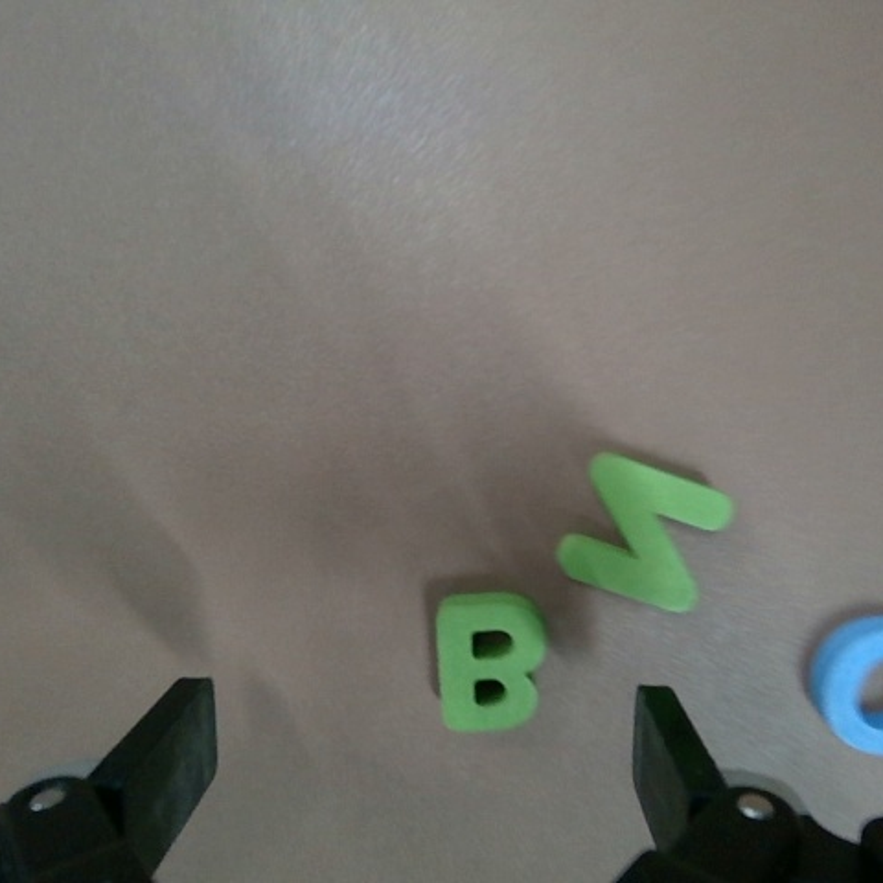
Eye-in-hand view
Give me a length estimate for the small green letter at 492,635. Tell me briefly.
It's 0.033 m long.
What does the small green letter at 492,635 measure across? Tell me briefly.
I'd say 0.023 m.
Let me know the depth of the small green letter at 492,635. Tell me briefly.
It's roughly 0.168 m from the lens.
